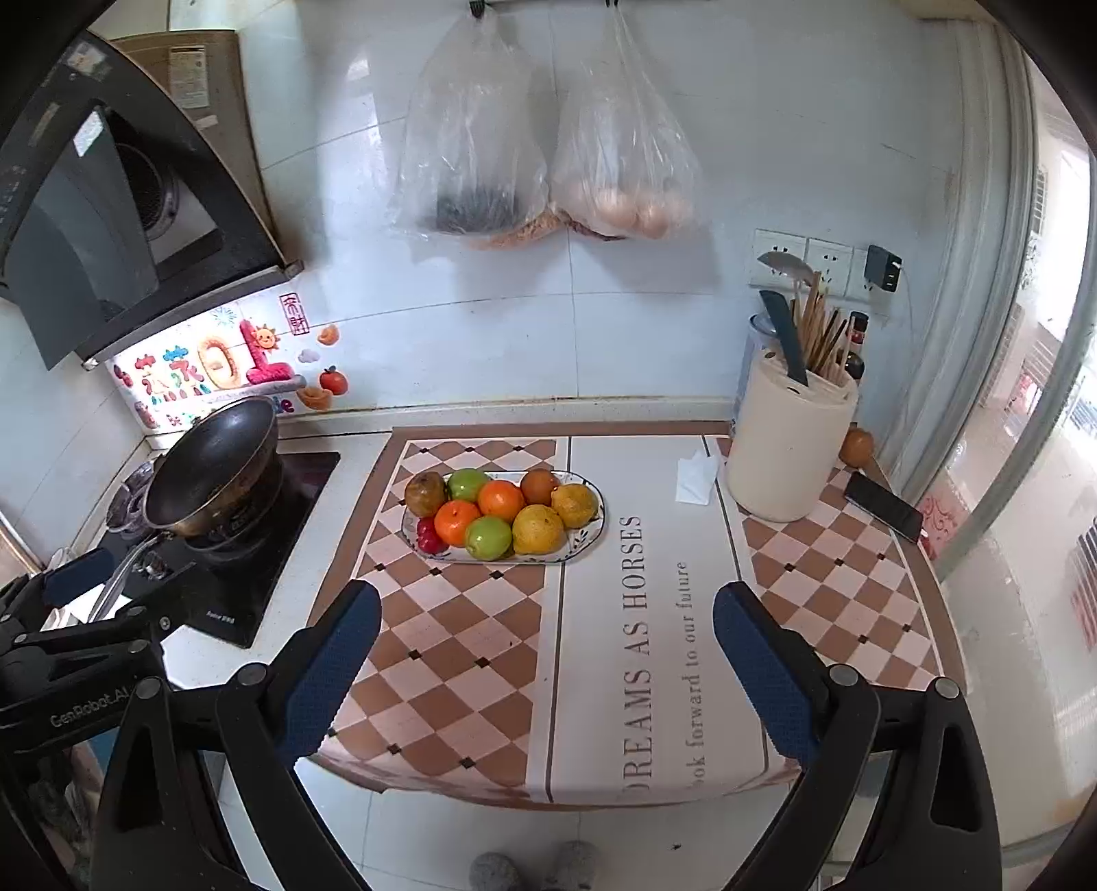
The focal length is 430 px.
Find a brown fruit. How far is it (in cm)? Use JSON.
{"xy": [424, 493], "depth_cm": 53.6}
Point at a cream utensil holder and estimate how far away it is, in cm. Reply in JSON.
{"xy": [790, 428], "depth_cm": 44.0}
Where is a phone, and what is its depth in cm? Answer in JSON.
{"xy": [889, 508], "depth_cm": 50.5}
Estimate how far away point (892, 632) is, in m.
0.378
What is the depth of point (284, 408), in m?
0.745
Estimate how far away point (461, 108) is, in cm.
31.7
